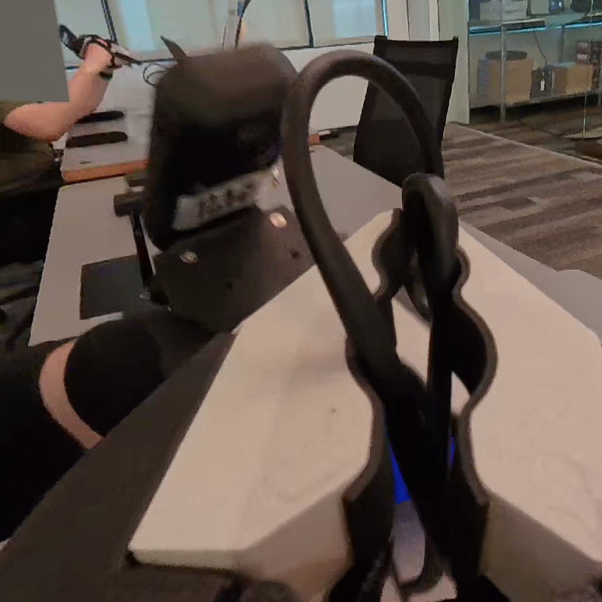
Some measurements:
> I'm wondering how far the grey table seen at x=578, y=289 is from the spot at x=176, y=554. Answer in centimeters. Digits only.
83.6
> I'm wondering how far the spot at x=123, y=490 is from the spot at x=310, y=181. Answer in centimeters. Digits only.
5.2
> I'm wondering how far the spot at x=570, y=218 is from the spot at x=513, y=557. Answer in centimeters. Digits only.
315.2
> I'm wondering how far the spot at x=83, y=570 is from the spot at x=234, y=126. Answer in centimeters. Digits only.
13.9
